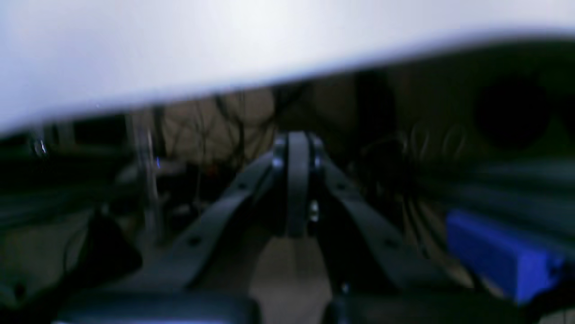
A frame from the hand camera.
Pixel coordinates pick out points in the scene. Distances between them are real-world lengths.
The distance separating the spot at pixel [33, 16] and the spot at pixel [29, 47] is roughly 2.1 centimeters.
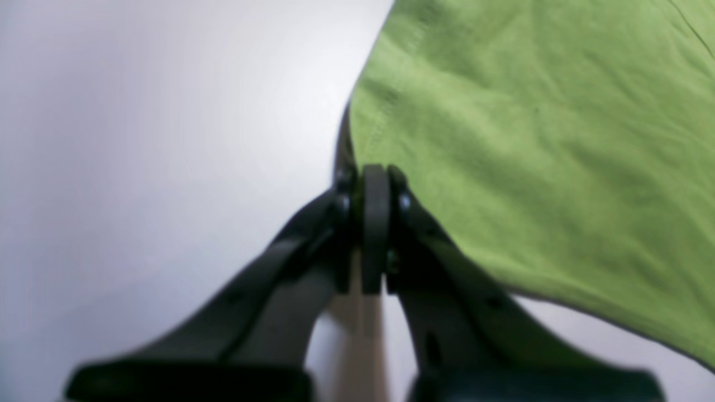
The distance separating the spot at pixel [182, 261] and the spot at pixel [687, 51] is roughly 27.9 centimeters.
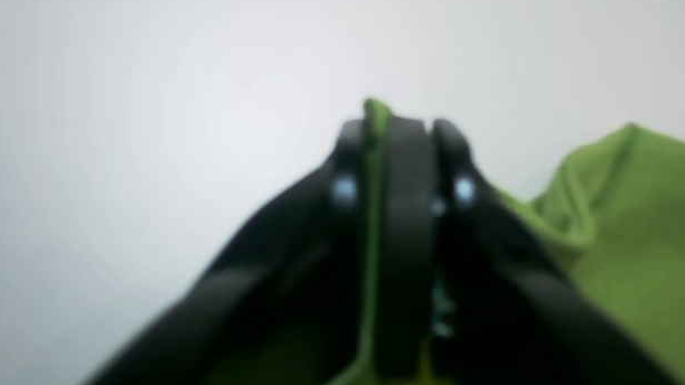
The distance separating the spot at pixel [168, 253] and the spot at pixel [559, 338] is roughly 11.4 centimeters.
